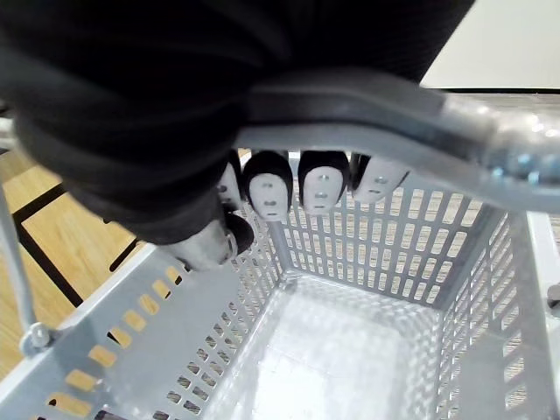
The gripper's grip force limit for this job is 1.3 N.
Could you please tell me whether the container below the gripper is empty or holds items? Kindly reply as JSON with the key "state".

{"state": "empty"}

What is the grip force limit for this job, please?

1.3 N

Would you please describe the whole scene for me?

A robotic hand with a black covering and pale, black-edged fingers reaches in from the top of the picture, beside a curved grey bar. Below it is a light grey plastic basket with slotted sides and nothing visible inside. A light wood-coloured surface with dark lines shows at the left.

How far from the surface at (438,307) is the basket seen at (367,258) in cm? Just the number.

10.1

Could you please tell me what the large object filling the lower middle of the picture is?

A light grey plastic basket

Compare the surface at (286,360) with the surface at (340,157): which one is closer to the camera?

surface at (340,157)

